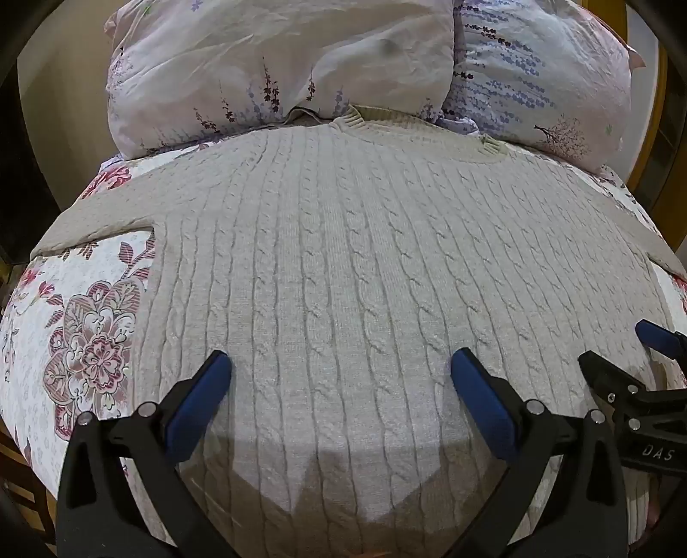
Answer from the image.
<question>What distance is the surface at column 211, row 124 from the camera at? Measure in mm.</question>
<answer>272 mm</answer>
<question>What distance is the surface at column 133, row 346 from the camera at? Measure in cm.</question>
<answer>11.9 cm</answer>
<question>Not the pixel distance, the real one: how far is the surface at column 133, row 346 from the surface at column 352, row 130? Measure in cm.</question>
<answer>29.3 cm</answer>
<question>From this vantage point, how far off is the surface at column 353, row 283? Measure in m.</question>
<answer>0.150 m</answer>
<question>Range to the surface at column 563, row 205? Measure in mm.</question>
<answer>221 mm</answer>
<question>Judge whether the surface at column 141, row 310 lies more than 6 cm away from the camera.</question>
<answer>yes</answer>
